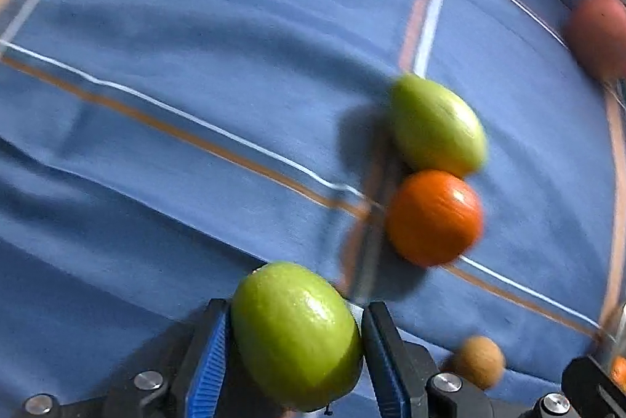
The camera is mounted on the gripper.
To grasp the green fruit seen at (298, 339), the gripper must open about 35 millimeters.
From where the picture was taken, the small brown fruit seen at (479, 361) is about 139 millimeters away.
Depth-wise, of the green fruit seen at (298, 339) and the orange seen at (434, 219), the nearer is the green fruit.
